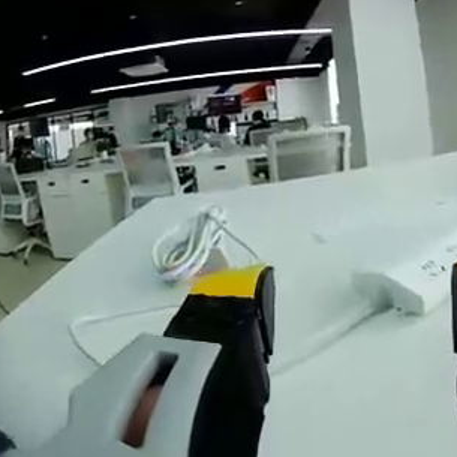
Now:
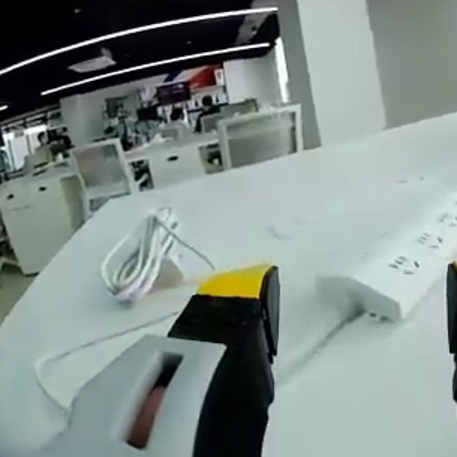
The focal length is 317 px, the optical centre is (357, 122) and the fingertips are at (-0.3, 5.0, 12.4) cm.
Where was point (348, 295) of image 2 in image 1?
[380, 290]
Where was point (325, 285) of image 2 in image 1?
[361, 280]
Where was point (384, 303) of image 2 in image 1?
[410, 298]
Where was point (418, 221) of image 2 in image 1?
[449, 234]
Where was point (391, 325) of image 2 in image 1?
[415, 319]
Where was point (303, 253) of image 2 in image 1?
[340, 254]
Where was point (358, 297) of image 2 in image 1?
[388, 292]
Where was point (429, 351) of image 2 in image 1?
[443, 345]
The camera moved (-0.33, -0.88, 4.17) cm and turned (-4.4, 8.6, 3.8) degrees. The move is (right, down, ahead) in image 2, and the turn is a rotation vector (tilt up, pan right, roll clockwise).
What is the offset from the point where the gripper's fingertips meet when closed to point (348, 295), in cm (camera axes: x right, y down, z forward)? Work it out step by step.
Match in image 1: (380, 290)
Lens distortion: significant, but it mostly cancels in the depth
Corrected for the turn = (380, 290) rotated by (4.4, -8.6, -3.8) degrees = (342, 259)
Parallax in y = 259 - 295 = -36 px
Pixels from centre = 259 - 122 = 137 px
Depth = (focal length * move down - pixels from centre * move ahead) / parallax = (317 * (-0.88) - 137 * 4.17) / (-36) = (-278.96 - 571.29) / (-36) = -850.25 / (-36) = 23.6 cm
Right of the camera ~ -0.8 cm
Down from the camera ~ 14.4 cm
Offset = (right, down, depth) - fingertips = (-0.8, 14.4, 23.6) - (-0.3, 5.0, 12.4) = (-0.5, 9.4, 11.2) cm
If I closed now, would that point be between the fingertips? no
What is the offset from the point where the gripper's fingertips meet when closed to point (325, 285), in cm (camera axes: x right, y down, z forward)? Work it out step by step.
Match in image 1: (361, 280)
Lens distortion: significant, but it mostly cancels in the depth
Corrected for the turn = (361, 280) rotated by (4.4, -8.6, -3.8) degrees = (323, 253)
Parallax in y = 253 - 285 = -32 px
Pixels from centre = 253 - 122 = 131 px
Depth = (focal length * move down - pixels from centre * move ahead) / parallax = (317 * (-0.88) - 131 * 4.17) / (-32) = (-278.96 - 546.27) / (-32) = -825.23 / (-32) = 25.8 cm
Right of the camera ~ -2.9 cm
Down from the camera ~ 14.7 cm
Offset = (right, down, depth) - fingertips = (-2.9, 14.7, 25.8) - (-0.3, 5.0, 12.4) = (-2.6, 9.7, 13.4) cm
If I closed now, would that point be between the fingertips? no
